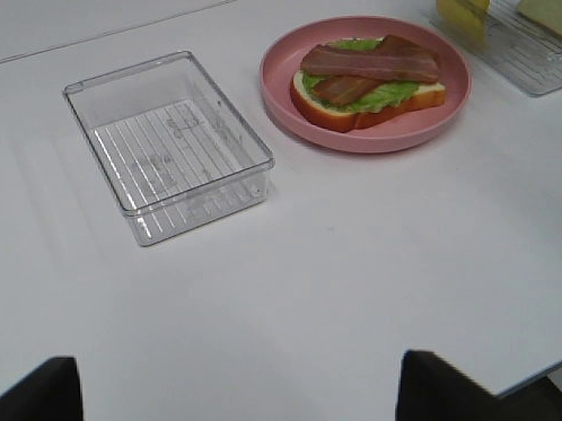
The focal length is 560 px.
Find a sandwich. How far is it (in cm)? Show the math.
Pixel: (353, 84)
Edge pixels: (292, 98), (438, 63)
Size in the image = √((438 - 292)² + (98 - 63)²) = 150 px
Physical size ≈ 15.0 cm
Depth = focal length × physical size / size in the image = 560 × 15.0 / 150 = 56.0 cm
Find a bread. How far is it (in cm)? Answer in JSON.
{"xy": [431, 95], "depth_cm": 55.2}
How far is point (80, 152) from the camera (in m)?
0.547
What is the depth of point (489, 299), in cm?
42.1
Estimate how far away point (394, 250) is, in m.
0.455
